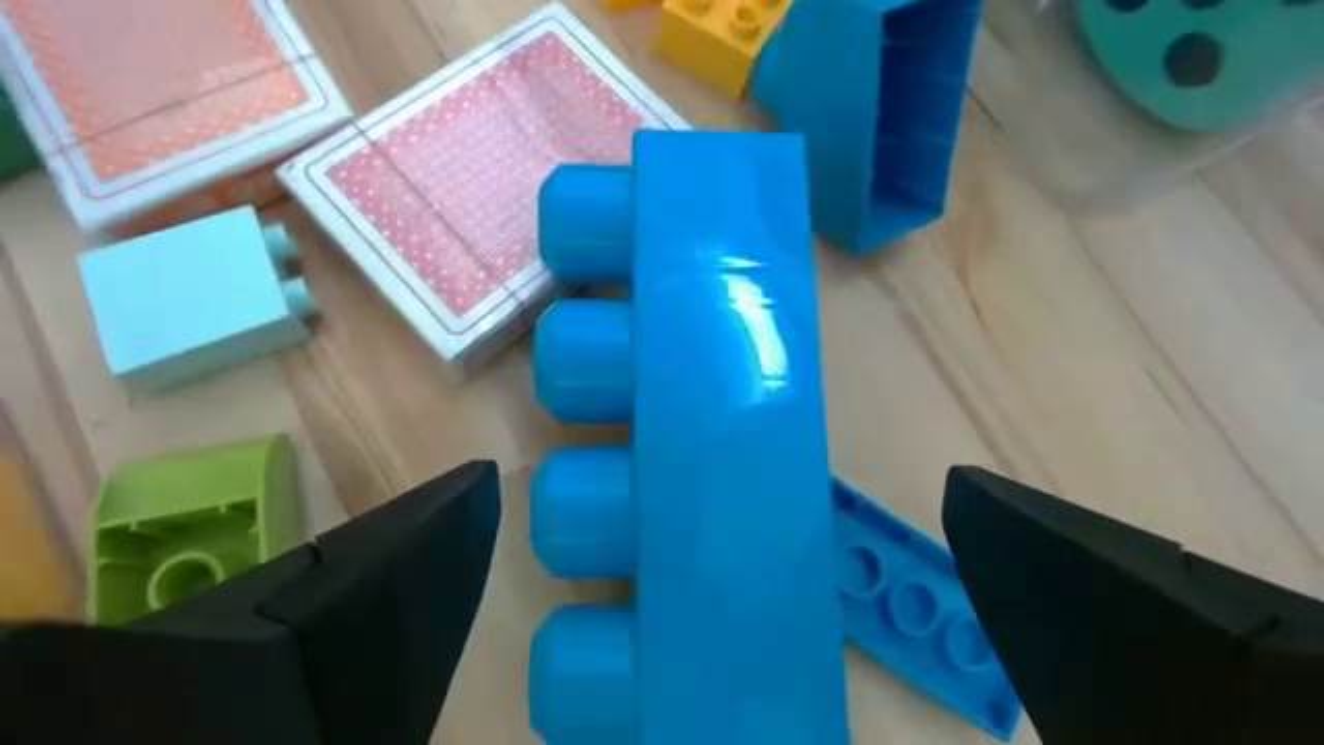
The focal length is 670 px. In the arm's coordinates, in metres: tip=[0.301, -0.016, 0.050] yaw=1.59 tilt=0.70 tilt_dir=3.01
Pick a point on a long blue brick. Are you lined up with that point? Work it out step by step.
Long blue brick: at (714, 396)
Spot straight below the gripper: (701, 508)
Error right in the picture ≈ 0.002 m
Error up in the picture ≈ 0.022 m
Picture right, in the arm's axes = (cos(yaw), sin(yaw)) = (cos(1.59), sin(1.59)) = (-0.019, 1.000)
Picture up, in the arm's axes = (-sin(yaw), cos(yaw)) = (-1.000, -0.019)
Move = error right × picture right + error up × picture up = 0.002 × (-0.019, 1.000) + 0.022 × (-1.000, -0.019) = (-0.022, 0.002) m
Target = tip + move = (0.301, -0.016) + (-0.022, 0.002) = (0.279, -0.014) m
Distance to move = √((-0.022)² + 0.002²) = 0.022 m
Lined up (within 0.02 m)? 0.022 ≥ 0.02, so no
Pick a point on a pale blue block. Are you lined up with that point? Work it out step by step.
Pale blue block: at (199, 301)
Spot straight below the gripper: (701, 508)
Error right in the picture ≈ -0.113 m
Error up in the picture ≈ 0.048 m
Picture right, in the arm's axes = (cos(yaw), sin(yaw)) = (cos(1.59), sin(1.59)) = (-0.019, 1.000)
Picture up, in the arm's axes = (-sin(yaw), cos(yaw)) = (-1.000, -0.019)
Move = error right × picture right + error up × picture up = -0.113 × (-0.019, 1.000) + 0.048 × (-1.000, -0.019) = (-0.046, -0.114) m
Target = tip + move = (0.301, -0.016) + (-0.046, -0.114) = (0.255, -0.130) m
Distance to move = √((-0.046)² + (-0.114)²) = 0.123 m
Lined up (within 0.02 m)? 0.123 ≥ 0.02, so no
